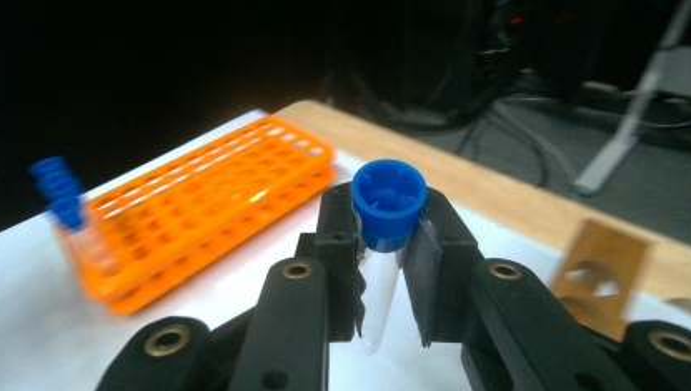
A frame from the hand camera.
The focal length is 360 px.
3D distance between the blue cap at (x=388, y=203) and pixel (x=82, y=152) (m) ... 0.93
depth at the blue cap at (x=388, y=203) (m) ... 0.08
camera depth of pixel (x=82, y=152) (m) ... 0.79
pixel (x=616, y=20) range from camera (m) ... 1.52
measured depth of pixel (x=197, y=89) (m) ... 1.05
